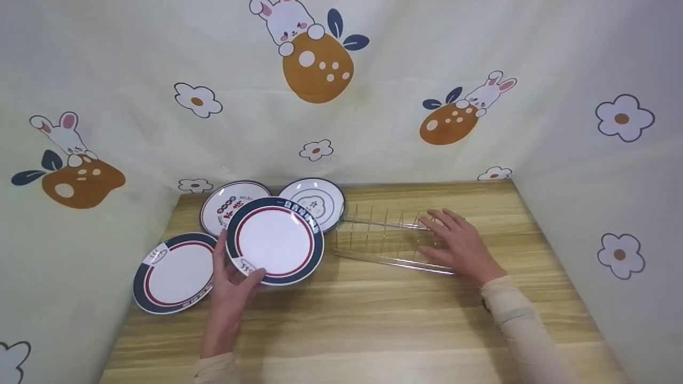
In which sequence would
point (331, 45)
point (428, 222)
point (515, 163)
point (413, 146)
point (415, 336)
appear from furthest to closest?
point (515, 163), point (413, 146), point (428, 222), point (415, 336), point (331, 45)

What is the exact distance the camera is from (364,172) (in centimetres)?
80.3

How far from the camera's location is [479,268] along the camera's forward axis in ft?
1.774

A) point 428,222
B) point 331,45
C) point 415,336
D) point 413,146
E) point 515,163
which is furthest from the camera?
point 515,163

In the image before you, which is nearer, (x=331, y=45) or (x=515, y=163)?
(x=331, y=45)

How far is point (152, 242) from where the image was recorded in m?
0.705

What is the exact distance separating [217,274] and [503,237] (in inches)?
26.37

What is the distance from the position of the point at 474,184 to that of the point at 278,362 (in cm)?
69.3

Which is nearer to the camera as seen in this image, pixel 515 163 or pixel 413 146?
pixel 413 146

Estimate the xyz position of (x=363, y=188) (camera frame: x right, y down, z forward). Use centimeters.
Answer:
(5.2, -0.4, 83.7)

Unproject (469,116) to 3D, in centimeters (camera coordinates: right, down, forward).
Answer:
(27.8, -16.4, 62.5)

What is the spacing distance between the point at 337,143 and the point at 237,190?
1.109 ft

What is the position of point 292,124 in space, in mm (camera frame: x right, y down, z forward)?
(-120, -148, 629)

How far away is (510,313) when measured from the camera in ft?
1.600

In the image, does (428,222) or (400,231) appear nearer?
(428,222)

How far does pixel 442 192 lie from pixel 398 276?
29.9cm

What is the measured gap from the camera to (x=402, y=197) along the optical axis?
31.61 inches

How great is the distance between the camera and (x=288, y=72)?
51.4 centimetres

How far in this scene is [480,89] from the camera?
56.4cm

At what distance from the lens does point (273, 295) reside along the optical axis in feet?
2.071

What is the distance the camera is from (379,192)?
2.689ft

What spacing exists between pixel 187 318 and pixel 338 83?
0.587 meters

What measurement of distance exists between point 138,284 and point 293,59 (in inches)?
23.87
